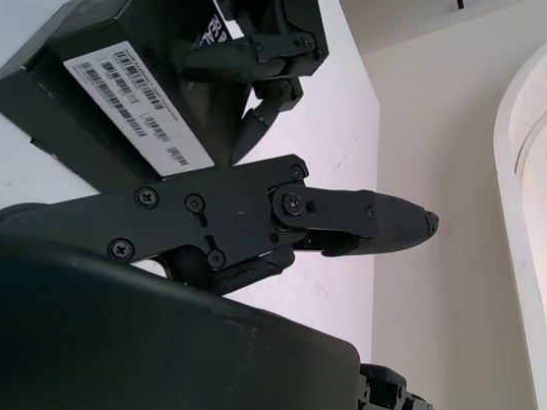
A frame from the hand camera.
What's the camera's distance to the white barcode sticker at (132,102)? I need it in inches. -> roughly 8.3 in
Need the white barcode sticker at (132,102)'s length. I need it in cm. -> roughly 8.3 cm
